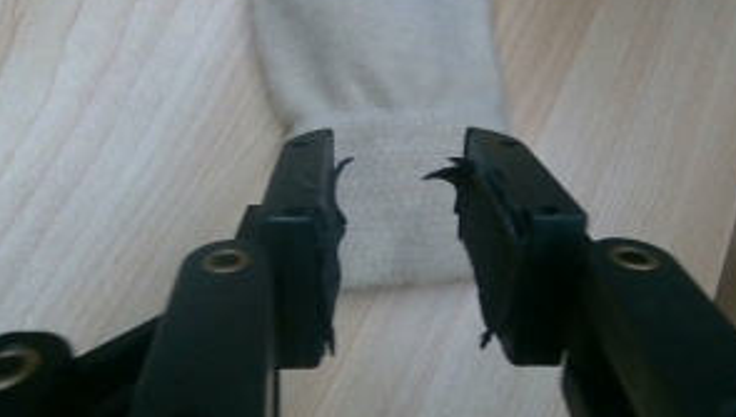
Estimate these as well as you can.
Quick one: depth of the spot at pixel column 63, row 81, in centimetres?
roughly 17.4 centimetres
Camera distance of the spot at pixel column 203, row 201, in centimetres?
roughly 17.3 centimetres
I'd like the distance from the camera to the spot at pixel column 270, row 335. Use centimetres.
roughly 6.3 centimetres
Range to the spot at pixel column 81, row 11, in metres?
roughly 0.181 metres
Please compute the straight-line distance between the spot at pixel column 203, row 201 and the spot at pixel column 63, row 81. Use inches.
roughly 2.4 inches
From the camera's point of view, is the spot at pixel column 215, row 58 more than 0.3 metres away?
nope
